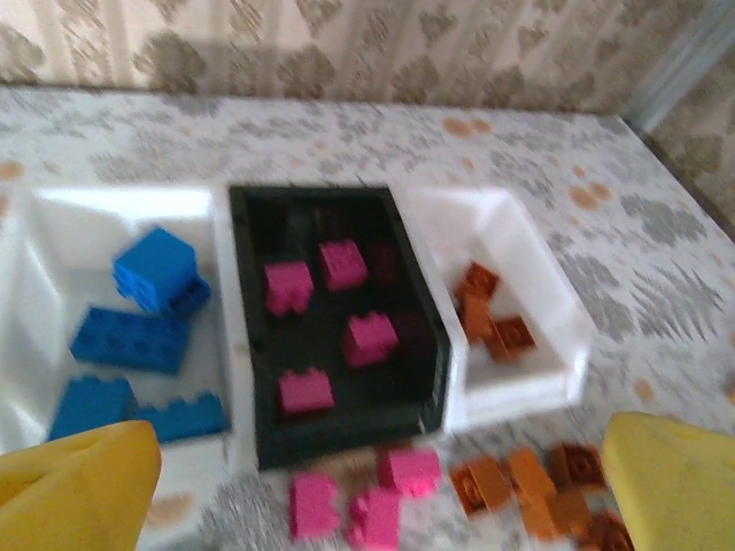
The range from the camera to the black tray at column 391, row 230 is 12.8in.
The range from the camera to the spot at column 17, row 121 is 15.1in.
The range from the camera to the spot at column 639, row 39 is 24.6in.
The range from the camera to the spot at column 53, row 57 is 16.0in.
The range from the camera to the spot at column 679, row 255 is 21.4in.
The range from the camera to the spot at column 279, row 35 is 18.0in.
